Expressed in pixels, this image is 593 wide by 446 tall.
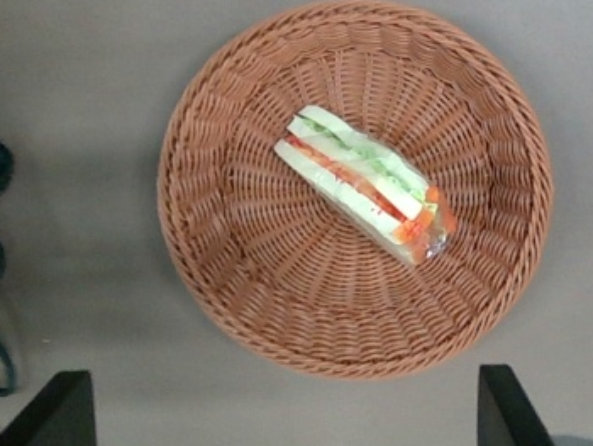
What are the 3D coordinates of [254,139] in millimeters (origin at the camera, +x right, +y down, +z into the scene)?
(-32, -67, 530)

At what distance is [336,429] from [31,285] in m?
0.299

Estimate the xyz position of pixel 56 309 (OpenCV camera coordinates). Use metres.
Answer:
(-0.208, 0.074, 0.612)

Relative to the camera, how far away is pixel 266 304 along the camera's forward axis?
556mm

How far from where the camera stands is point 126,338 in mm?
614

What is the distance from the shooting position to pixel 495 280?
510mm

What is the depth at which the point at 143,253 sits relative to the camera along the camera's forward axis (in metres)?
0.585

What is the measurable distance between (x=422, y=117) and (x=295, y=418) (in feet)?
0.983

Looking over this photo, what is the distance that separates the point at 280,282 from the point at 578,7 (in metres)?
0.328

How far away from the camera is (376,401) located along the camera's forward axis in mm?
606

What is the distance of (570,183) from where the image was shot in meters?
0.523

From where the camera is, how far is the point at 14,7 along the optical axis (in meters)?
0.530

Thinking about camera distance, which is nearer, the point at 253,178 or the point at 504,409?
the point at 504,409

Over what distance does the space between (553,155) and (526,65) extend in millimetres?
78

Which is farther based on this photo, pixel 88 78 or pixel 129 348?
pixel 129 348

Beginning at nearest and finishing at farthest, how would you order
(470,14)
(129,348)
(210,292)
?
(470,14)
(210,292)
(129,348)

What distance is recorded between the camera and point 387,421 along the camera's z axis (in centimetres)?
61.1

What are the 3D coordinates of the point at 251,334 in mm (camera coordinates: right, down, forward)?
(-34, 87, 536)

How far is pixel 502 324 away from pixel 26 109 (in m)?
0.440

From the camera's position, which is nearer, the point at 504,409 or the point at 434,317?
the point at 504,409

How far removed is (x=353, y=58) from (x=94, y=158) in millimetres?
232

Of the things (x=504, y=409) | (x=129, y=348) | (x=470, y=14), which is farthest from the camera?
(x=129, y=348)

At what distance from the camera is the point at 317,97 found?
0.513 meters
